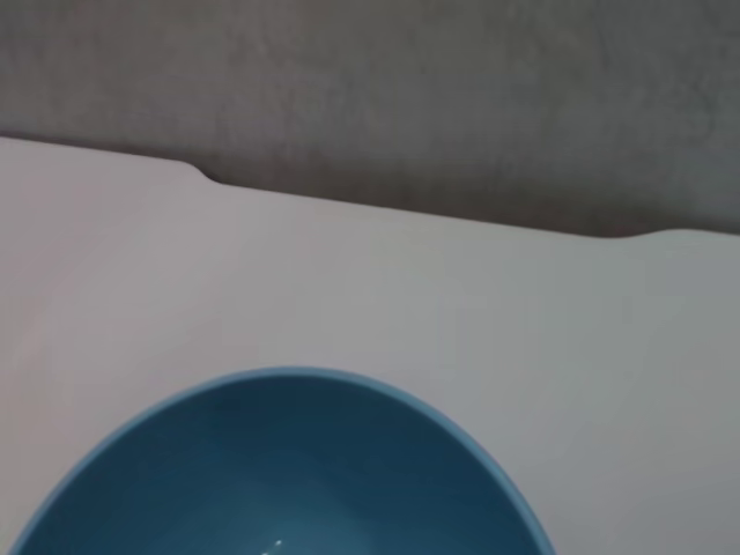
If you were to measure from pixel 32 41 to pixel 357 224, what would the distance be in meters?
0.322

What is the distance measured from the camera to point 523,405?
395 millimetres

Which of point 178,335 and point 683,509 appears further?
point 178,335

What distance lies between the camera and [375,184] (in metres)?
0.583

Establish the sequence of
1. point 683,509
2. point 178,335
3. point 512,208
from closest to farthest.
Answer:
point 683,509
point 178,335
point 512,208

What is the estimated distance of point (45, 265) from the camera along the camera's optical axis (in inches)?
20.42

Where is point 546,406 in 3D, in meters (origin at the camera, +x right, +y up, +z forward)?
(0.094, -0.071, 0.394)

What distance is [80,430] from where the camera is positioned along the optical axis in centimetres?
40.4

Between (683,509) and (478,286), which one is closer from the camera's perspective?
(683,509)

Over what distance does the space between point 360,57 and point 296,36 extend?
1.91 inches

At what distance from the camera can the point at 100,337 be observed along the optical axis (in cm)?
45.8

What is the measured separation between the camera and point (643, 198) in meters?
0.512

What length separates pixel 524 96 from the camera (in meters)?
0.483

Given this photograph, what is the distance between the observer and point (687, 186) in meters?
0.495

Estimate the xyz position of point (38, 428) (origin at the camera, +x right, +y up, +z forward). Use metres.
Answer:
(-0.196, -0.086, 0.408)

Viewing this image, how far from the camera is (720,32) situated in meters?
0.415

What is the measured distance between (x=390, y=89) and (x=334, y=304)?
168 millimetres

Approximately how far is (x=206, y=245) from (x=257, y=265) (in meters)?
0.050

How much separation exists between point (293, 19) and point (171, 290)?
20.9 cm

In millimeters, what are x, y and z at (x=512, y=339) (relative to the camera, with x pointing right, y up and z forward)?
(83, -37, 431)

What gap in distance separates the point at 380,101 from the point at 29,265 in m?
0.286

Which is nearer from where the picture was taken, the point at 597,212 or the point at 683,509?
the point at 683,509

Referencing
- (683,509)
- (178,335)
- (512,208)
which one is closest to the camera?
(683,509)
